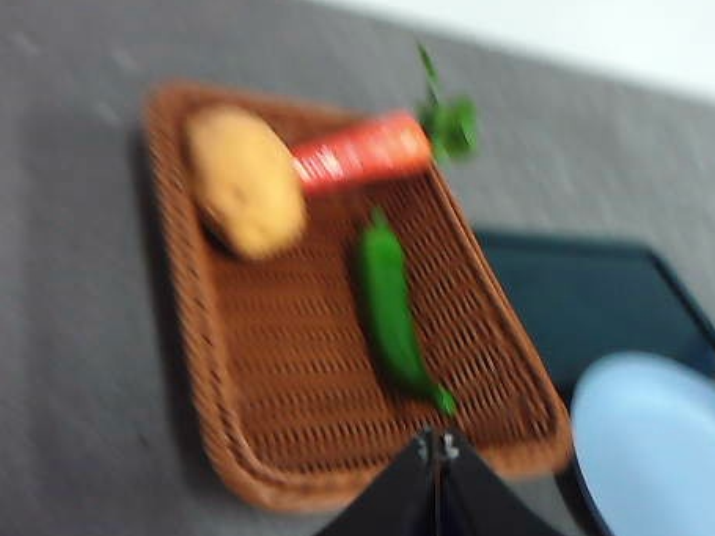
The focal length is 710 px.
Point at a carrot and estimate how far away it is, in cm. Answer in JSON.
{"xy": [385, 146], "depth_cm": 47.2}
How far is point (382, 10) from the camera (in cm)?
78.7
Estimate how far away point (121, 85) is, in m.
0.503
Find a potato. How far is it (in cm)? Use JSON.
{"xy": [249, 197], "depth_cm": 39.5}
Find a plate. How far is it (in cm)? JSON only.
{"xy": [700, 497], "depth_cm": 49.0}
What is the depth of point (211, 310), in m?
0.330
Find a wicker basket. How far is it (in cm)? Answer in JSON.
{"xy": [302, 418], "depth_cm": 37.5}
